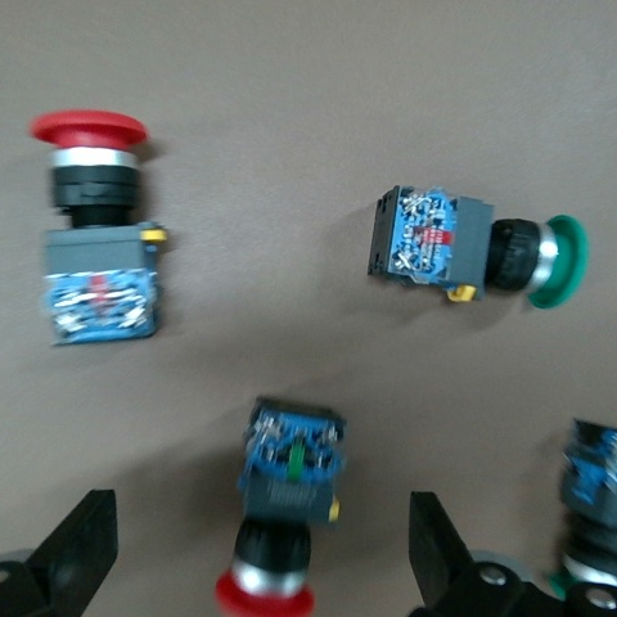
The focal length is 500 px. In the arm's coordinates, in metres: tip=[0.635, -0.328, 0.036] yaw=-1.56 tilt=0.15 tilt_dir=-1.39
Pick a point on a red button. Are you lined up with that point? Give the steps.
Red button: pixel (286, 508)
Going straight down, the gripper lands at: (259, 474)
Error right in the picture ~ 0.010 m
Error up in the picture ~ -0.013 m
Picture right, in the arm's axes = (cos(yaw), sin(yaw)) = (cos(-1.56), sin(-1.56)) = (0.011, -1.000)
Picture up, in the arm's axes = (-sin(yaw), cos(yaw)) = (1.000, 0.011)
Move = error right * picture right + error up * picture up = 0.010 * (0.011, -1.000) + (-0.013) * (1.000, 0.011) = (-0.013, -0.010) m
New position = tip + move = (0.635, -0.328) + (-0.013, -0.010) = (0.622, -0.338) m
Length of the move = sqrt((-0.013)**2 + (-0.010)**2) = 0.016 m
Lined up (within 0.02 m)? 0.016 < 0.02, so yes
